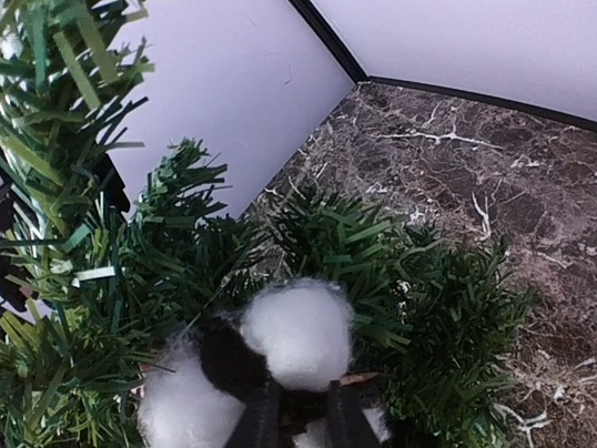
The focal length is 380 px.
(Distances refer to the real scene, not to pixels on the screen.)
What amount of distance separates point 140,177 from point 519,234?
71.6 centimetres

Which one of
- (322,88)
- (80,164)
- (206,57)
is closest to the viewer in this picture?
(80,164)

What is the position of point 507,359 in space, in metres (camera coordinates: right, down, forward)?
(0.226, 0.149, 0.352)

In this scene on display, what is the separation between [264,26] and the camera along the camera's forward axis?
30.05 inches

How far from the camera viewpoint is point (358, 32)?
0.743 meters

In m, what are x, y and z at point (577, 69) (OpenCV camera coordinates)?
(0.374, -0.204, 0.383)

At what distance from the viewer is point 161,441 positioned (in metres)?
0.079

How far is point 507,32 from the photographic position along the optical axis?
43.6 cm

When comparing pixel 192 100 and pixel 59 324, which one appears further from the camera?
pixel 192 100

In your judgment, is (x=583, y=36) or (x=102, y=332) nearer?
(x=102, y=332)

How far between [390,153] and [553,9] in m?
0.377

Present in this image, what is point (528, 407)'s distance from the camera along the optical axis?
1.011 ft

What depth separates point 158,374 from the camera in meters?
0.090

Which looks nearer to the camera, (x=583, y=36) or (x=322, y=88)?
(x=583, y=36)

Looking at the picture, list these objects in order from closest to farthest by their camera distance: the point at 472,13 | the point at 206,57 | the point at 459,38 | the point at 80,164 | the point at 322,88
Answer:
the point at 80,164 < the point at 472,13 < the point at 459,38 < the point at 206,57 < the point at 322,88

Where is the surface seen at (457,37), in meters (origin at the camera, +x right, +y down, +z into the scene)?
(0.260, -0.303, 0.530)

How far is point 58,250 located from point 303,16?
0.862m

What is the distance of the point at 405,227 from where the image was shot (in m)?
0.546

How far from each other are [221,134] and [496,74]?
1.886ft

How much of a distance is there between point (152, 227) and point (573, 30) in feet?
1.664

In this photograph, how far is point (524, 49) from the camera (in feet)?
1.434

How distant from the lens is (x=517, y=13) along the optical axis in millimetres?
393

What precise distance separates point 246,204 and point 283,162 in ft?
0.447
